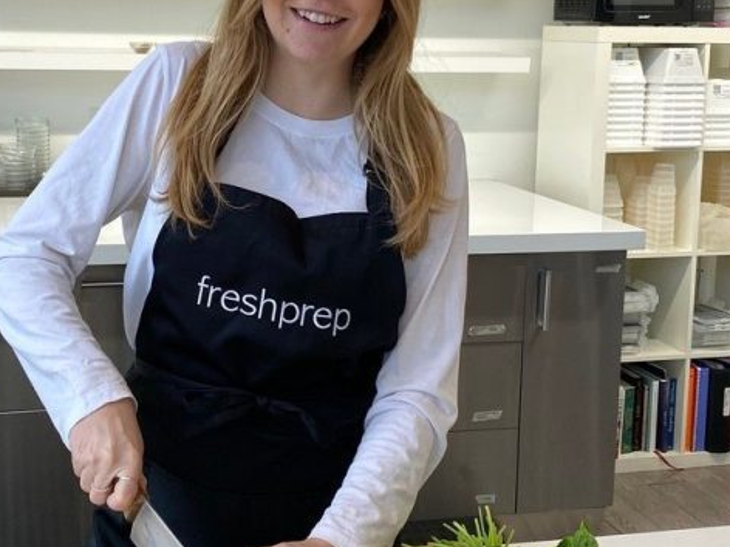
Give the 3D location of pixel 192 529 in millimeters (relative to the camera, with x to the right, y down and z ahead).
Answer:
(-219, 325, 1676)

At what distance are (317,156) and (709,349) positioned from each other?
287cm

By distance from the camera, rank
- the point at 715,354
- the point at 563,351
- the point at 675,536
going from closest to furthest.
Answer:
the point at 675,536
the point at 563,351
the point at 715,354

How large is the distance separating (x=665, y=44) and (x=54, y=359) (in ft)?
9.83

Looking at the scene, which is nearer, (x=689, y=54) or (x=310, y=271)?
(x=310, y=271)

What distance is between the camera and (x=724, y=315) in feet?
14.5

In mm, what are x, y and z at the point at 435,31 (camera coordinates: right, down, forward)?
(217, -748, 4125)

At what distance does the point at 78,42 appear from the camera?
12.4 feet

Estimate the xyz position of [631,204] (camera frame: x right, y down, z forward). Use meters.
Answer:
(0.84, -0.22, 4.26)

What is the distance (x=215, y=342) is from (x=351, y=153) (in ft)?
1.01

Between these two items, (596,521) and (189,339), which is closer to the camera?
(189,339)

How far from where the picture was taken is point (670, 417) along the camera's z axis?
435cm

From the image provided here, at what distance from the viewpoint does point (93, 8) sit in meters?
3.77

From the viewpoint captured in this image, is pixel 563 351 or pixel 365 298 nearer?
pixel 365 298

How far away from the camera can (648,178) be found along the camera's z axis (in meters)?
4.24

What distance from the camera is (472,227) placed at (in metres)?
3.39

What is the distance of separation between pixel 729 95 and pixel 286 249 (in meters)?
2.86

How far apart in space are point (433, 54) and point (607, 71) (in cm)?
51

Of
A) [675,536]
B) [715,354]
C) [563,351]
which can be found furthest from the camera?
[715,354]

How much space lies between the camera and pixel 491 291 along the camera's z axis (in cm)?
338

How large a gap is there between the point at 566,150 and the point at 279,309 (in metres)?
2.63

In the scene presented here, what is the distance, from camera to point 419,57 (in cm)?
400

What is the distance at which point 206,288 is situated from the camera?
1658 mm
